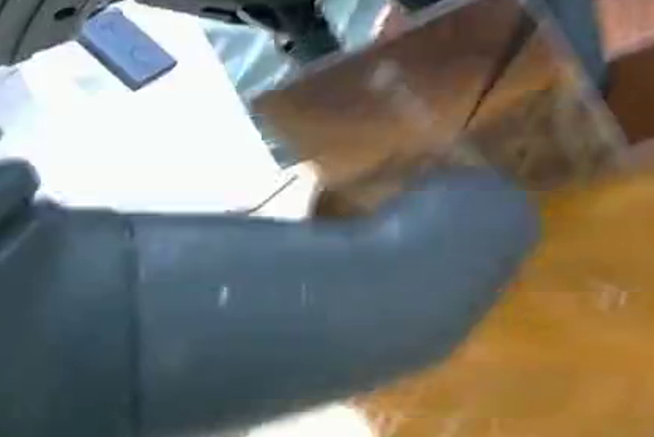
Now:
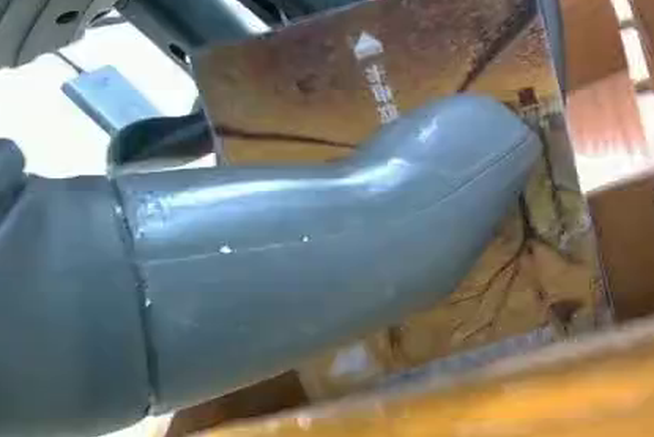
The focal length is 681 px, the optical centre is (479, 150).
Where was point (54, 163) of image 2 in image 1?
[66, 108]
